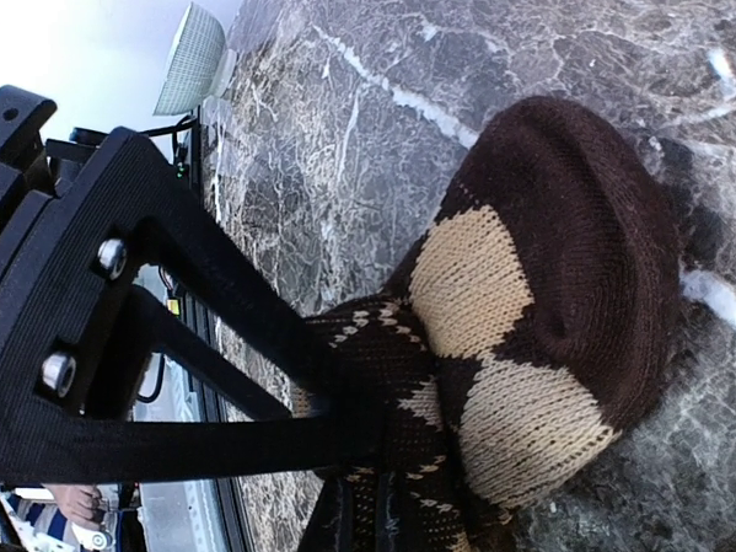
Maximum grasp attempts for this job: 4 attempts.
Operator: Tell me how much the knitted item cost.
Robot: The photo can't show what it cost, so I can't tell.
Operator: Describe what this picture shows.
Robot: A black gripper holds a dark brown sock with a beige diamond pattern over a grey marbled surface with white veins.
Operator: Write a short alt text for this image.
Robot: Black robotic gripper grasping a patterned brown sock on a marbled surface.
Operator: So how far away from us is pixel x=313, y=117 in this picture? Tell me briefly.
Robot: It's about 18 cm away.
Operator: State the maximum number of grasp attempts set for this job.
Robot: 4 attempts
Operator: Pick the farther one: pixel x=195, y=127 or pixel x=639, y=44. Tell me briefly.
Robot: The more distant is pixel x=195, y=127.
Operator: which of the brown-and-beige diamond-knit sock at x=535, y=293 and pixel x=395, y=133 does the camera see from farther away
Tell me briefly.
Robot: I'd go with pixel x=395, y=133.
